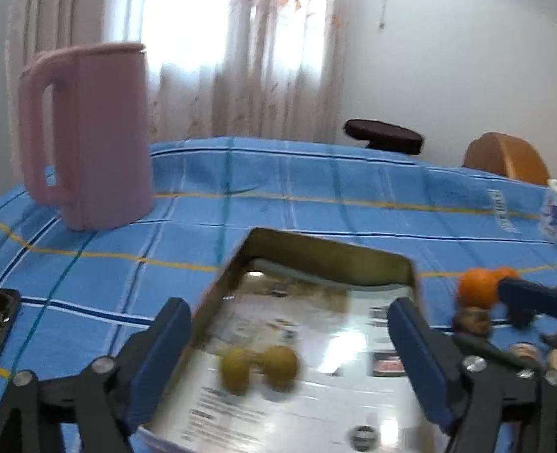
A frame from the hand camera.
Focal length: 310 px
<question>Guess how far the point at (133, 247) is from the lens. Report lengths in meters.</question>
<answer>0.30 meters</answer>
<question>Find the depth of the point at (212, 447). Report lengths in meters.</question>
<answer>0.14 meters</answer>
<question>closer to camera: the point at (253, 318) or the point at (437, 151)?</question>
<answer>the point at (253, 318)</answer>
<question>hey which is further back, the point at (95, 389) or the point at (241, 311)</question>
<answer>the point at (241, 311)</answer>
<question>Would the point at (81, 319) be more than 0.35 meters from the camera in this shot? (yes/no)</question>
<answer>no</answer>
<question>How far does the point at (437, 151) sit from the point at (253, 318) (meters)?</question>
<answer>2.58 meters</answer>
